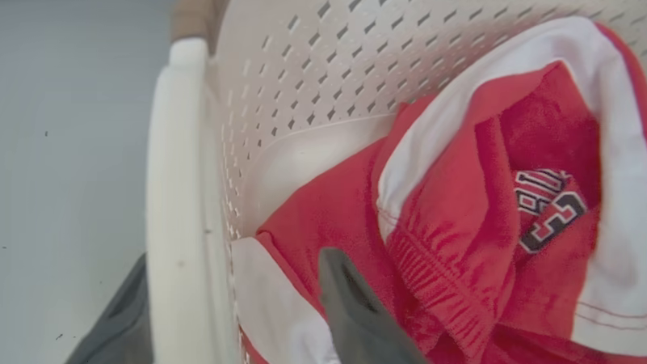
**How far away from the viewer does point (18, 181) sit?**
~20.5 centimetres

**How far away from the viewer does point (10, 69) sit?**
~21.7 centimetres

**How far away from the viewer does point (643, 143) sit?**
~19.5 centimetres

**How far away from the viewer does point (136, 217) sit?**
~21.8 centimetres

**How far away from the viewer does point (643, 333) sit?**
~18.0 centimetres

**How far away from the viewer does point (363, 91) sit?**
~20.9 centimetres

